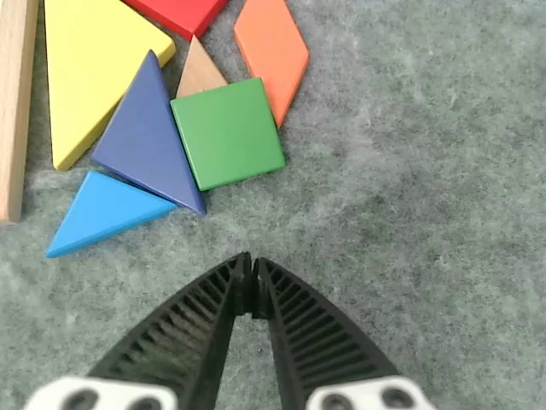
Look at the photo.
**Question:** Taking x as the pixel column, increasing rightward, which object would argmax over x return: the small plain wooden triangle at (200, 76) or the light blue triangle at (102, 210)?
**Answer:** the small plain wooden triangle

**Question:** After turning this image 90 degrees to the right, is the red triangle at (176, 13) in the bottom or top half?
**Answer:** top

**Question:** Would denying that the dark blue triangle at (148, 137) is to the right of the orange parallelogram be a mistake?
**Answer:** no

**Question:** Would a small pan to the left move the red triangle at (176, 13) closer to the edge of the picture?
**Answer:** no

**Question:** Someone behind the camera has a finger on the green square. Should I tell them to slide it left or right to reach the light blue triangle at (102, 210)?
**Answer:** left

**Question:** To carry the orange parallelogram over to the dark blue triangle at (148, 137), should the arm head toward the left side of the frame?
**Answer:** yes

